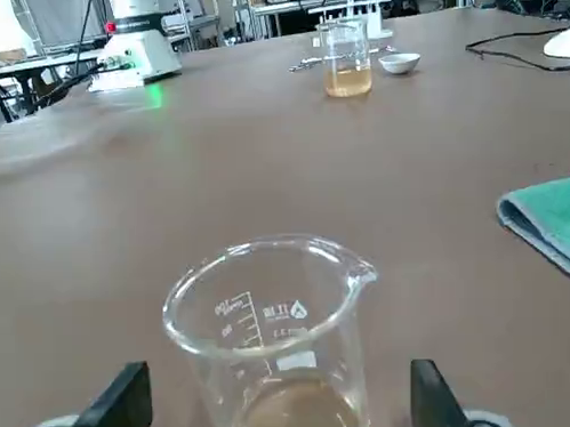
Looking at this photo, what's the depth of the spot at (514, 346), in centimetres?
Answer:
Approx. 18.6 cm
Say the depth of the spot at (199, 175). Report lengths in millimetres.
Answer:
Approx. 445 mm
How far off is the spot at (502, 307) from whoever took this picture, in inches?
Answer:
Approx. 8.2 in
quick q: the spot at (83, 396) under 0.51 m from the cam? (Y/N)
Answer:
Y
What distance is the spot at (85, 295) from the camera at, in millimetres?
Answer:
Approx. 284 mm
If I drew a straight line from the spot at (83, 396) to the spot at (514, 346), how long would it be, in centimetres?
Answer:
Approx. 19.4 cm
